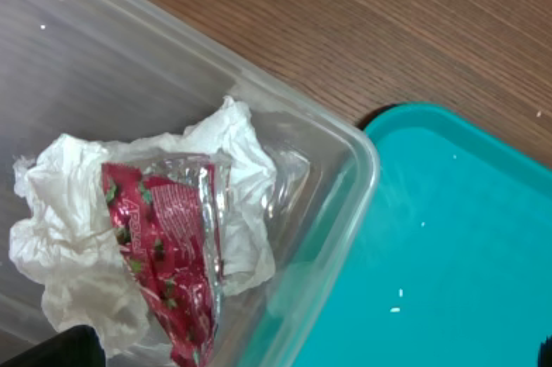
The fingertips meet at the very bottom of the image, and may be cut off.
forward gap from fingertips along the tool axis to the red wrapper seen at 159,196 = 13.9 cm
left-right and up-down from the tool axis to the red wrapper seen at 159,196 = 8.3 cm left, 3.4 cm down
